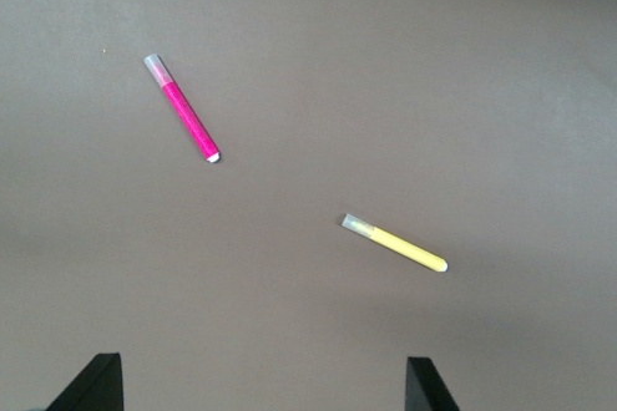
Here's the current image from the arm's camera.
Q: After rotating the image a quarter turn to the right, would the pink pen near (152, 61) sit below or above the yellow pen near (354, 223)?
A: Above.
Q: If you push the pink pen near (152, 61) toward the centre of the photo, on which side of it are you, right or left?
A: Left.
